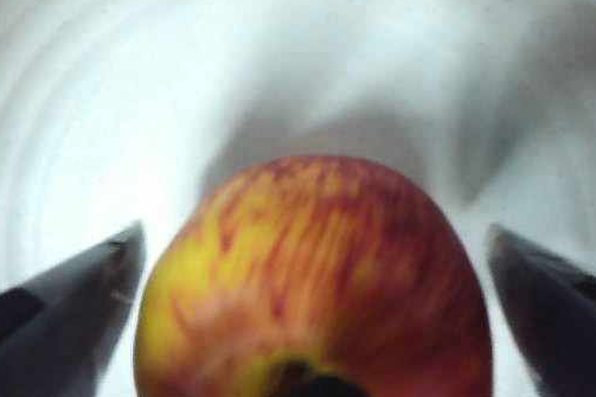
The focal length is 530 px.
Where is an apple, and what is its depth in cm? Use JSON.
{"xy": [315, 290], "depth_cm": 8.3}
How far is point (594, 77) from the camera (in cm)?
12.1
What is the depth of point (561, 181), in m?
0.133
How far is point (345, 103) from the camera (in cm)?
14.3
